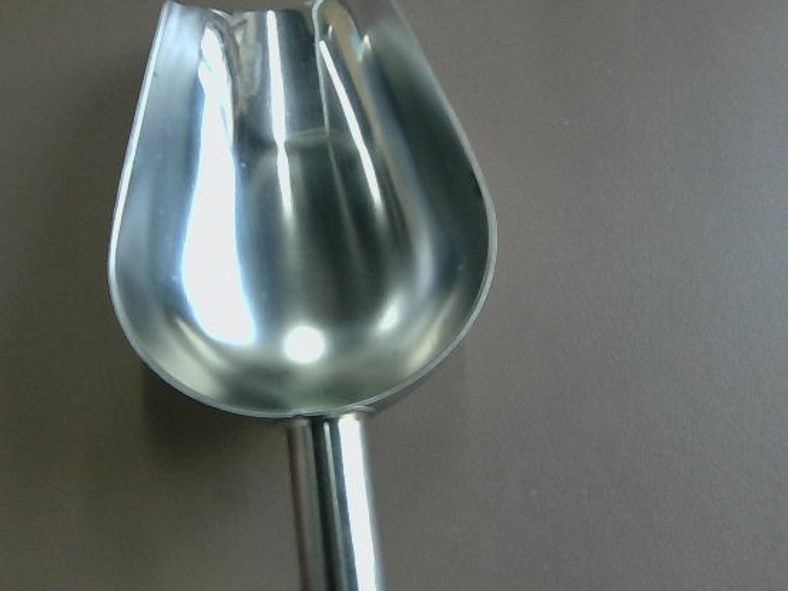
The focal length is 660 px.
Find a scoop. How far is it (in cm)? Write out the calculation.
Position in the image: (305, 237)
Edge pixels: (109, 246), (469, 324)
Apparent span = sqrt((469 - 109)^2 + (324 - 246)^2) = 368 px
Real span ≈ 9.8 cm
Distance from the camera = focal length * real span / apparent span = 660 * 9.8 / 368 = 17.6 cm
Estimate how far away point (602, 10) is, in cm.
22.1
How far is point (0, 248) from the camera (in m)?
0.212
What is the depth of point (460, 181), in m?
0.192
